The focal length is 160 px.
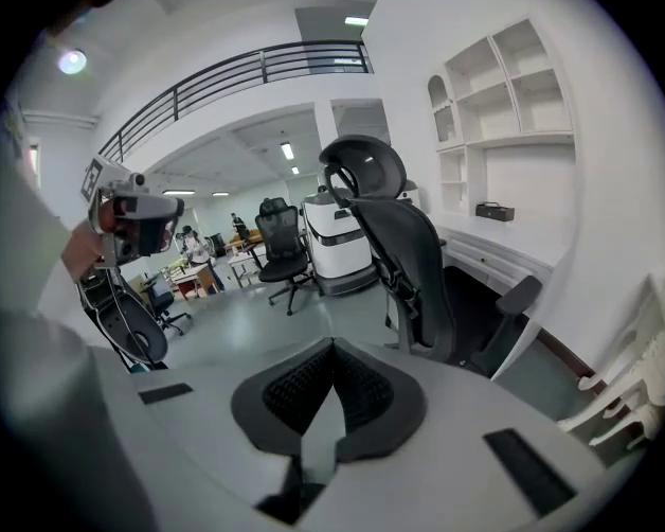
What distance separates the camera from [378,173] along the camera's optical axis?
0.299 metres

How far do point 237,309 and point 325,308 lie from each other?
1.244 meters

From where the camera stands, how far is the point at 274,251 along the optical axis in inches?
74.34

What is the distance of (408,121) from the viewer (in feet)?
4.408

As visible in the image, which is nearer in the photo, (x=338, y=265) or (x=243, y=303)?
(x=338, y=265)

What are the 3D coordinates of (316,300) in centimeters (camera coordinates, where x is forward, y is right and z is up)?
(178.6, -18.6, -39.0)

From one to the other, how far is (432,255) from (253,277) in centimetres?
276.7

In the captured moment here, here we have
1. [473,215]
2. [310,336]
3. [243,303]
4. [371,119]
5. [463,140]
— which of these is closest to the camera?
[463,140]

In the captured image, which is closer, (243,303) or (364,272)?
(364,272)

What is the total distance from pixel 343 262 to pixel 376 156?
1.328m

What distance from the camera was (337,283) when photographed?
1652 mm

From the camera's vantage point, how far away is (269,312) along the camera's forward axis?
68.97 inches

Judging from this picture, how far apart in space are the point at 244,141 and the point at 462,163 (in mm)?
3680

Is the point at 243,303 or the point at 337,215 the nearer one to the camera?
the point at 337,215

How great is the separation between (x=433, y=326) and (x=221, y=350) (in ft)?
5.807

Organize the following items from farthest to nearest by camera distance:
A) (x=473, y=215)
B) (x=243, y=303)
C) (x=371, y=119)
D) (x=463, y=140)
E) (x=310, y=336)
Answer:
1. (x=371, y=119)
2. (x=243, y=303)
3. (x=310, y=336)
4. (x=473, y=215)
5. (x=463, y=140)

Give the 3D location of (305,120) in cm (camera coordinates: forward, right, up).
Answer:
(234.9, -52.5, 273.0)

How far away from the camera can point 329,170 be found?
0.366m

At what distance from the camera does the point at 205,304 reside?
224.4 cm

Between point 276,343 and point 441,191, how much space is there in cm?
190.5

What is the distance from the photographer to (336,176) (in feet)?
6.577

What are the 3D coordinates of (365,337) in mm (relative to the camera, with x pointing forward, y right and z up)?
(1185, 260, -564)

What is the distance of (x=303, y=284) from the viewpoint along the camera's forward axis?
207.0 cm
